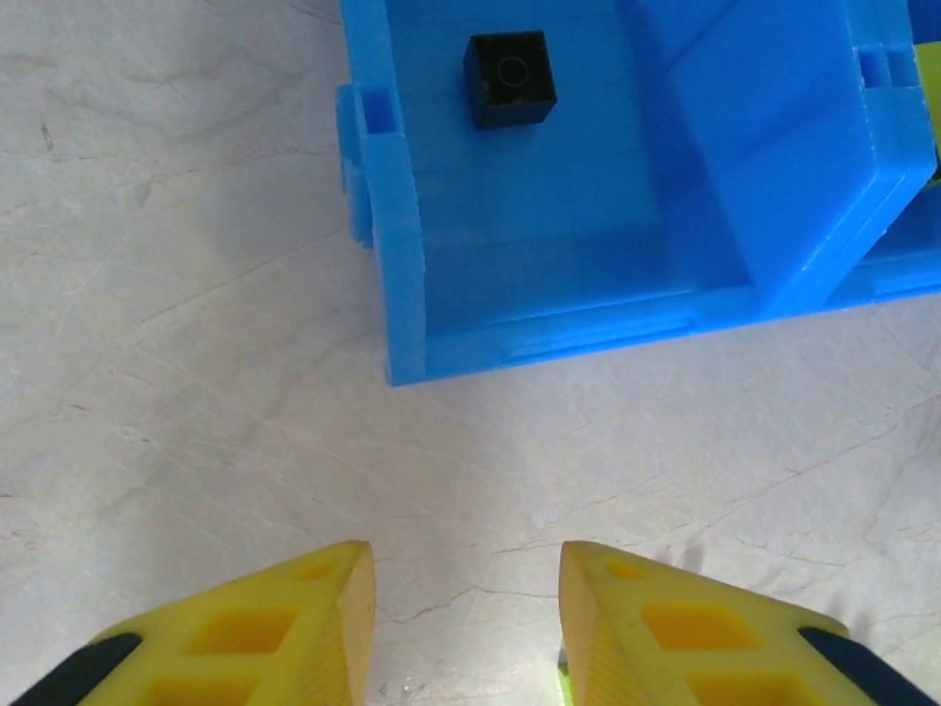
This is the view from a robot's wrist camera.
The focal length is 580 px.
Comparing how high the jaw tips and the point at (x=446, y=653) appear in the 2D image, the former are higher.
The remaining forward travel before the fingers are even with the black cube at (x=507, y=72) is 19.9 centimeters.
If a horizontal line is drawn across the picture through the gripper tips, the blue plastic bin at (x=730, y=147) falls above it.
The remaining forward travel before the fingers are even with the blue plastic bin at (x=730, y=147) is 15.6 centimeters.
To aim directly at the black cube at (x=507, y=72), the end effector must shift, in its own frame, up.
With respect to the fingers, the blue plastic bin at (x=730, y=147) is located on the right.
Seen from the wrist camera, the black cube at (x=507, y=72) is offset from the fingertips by 1.9 centimeters to the right.
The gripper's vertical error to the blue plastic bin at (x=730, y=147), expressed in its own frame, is 4.8 centimeters up.
